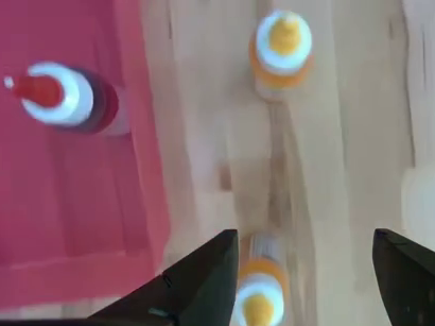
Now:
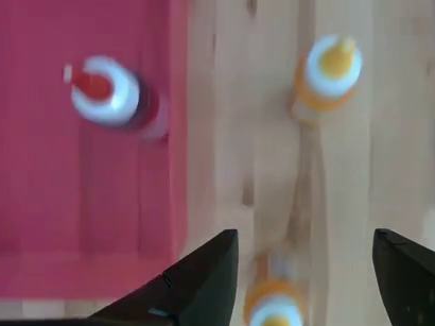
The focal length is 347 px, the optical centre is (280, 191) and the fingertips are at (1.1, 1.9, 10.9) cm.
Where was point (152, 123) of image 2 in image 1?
[115, 120]
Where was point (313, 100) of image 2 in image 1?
[271, 78]
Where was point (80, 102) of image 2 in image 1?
[31, 108]
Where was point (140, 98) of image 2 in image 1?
[95, 97]
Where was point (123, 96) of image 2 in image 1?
[75, 97]
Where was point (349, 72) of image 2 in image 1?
[300, 46]
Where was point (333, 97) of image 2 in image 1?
[289, 72]
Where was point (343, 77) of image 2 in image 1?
[294, 51]
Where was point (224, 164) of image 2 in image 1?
[197, 152]
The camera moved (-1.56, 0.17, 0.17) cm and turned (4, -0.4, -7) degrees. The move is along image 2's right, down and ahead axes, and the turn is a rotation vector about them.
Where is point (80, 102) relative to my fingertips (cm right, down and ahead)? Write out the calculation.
Same point in image 1: (31, 108)
Lens distortion: small
Without the rotation = (31, 108) rotated by (-4, 0.4, 7) degrees = (49, 105)
Shift in x = 49 − 80 = -31 px
Pixels from centre = 49 − 280 = -231 px
Depth = (focal length × move right − pixels from centre × move ahead) / shift = (347 × (-1.56) − (-231) × 0.17) / (-31) = (-541.32 − (-39.27)) / (-31) = -502.05 / (-31) = 16.2 cm
Right of the camera ≈ -9.5 cm
Down from the camera ≈ -4.2 cm
From the fingertips = (right, down, depth) − fingertips = (-9.5, -4.2, 16.2) − (1.1, 1.9, 10.9) = (-10.6, -6.1, 5.3) cm
Between the fingers? no
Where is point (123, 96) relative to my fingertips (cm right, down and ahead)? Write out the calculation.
Same point in image 1: (75, 97)
Lens distortion: small
Without the rotation = (75, 97) rotated by (-4, 0.4, 7) degrees = (93, 99)
Shift in x = 93 − 123 = -30 px
Pixels from centre = 93 − 280 = -187 px
Depth = (focal length × move right − pixels from centre × move ahead) / shift = (347 × (-1.56) − (-187) × 0.17) / (-30) = (-541.32 − (-31.79)) / (-30) = -509.53 / (-30) = 17.0 cm
Right of the camera = (x − centre x) × depth / focal length = (123 − 280) × 17.0 / 347 = -7.7 cm
Down from the camera = (y − centre y) × depth / focal length = (96 − 191) × 17.0 / 347 = -4.7 cm
From the fingertips = (right, down, depth) − fingertips = (-7.7, -4.7, 17.0) − (1.1, 1.9, 10.9) = (-8.8, -6.6, 6.1) cm
Between the fingers? no
